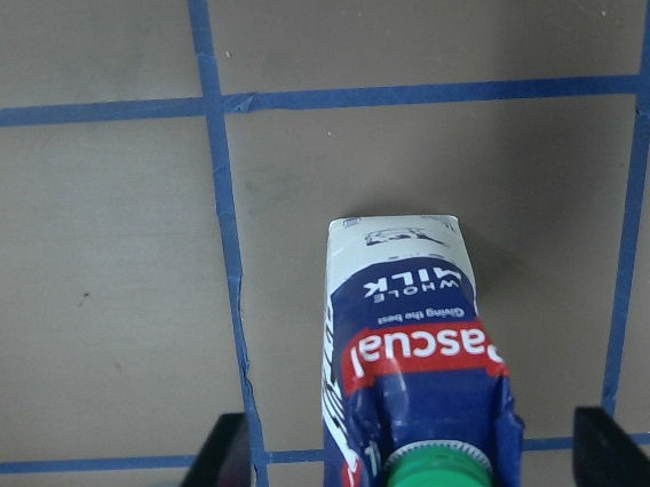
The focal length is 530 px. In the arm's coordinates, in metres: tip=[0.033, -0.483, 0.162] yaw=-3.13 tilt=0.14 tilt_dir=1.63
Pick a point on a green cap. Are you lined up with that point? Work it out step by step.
Green cap: pixel (430, 474)
Where the gripper would land: (407, 421)
Gap right in the image ≈ 0.004 m
Gap up in the image ≈ 0.001 m
Image right, in the arm's axes = (cos(yaw), sin(yaw)) = (cos(-3.13), sin(-3.13)) = (-1.000, -0.012)
Image up, in the arm's axes = (-sin(yaw), cos(yaw)) = (0.012, -1.000)
Move = gap right × image right + gap up × image up = 0.004 × (-1.000, -0.012) + 0.001 × (0.012, -1.000) = (-0.004, -0.001) m
Target = tip + move = (0.033, -0.483) + (-0.004, -0.001) = (0.029, -0.484) m
Distance to move = √((-0.004)² + (-0.001)²) = 0.004 m
Lined up (within 0.02 m)? 0.004 < 0.02, so yes
